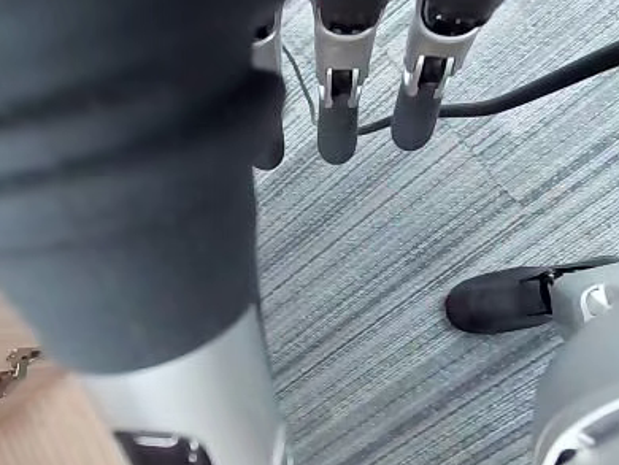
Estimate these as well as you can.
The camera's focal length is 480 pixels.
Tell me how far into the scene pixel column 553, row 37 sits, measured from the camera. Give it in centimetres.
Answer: around 59.8 centimetres
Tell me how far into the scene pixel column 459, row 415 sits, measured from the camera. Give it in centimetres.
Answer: around 55.9 centimetres
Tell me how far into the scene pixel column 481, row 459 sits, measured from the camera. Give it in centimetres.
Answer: around 54.4 centimetres
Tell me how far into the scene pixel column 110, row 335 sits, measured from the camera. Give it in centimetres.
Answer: around 6.0 centimetres
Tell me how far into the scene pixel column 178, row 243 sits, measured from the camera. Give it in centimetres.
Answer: around 5.6 centimetres
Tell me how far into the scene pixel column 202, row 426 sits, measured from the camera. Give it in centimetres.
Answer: around 7.1 centimetres
